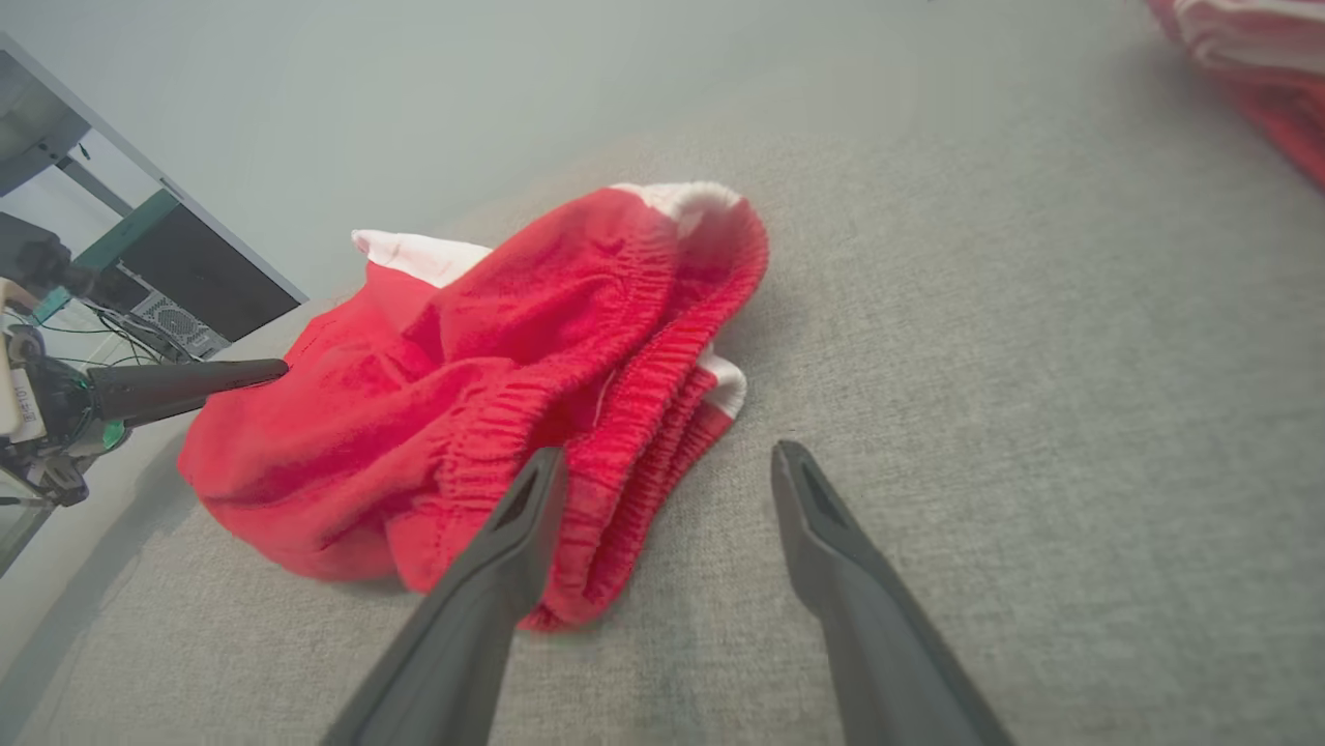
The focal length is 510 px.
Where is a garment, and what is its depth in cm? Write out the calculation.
Location: (522, 348)
Opposite edges: (360, 578), (617, 186)
Apparent size = √((617 − 360)² + (578 − 186)²) = 469 px
Real size ≈ 13.9 cm
Depth = focal length × real size ÷ apparent size = 510 × 13.9 ÷ 469 = 15.1 cm
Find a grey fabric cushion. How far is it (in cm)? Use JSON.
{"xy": [1028, 333], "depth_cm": 11.9}
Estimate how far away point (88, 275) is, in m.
1.024
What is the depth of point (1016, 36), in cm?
19.3
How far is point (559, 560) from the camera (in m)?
0.115
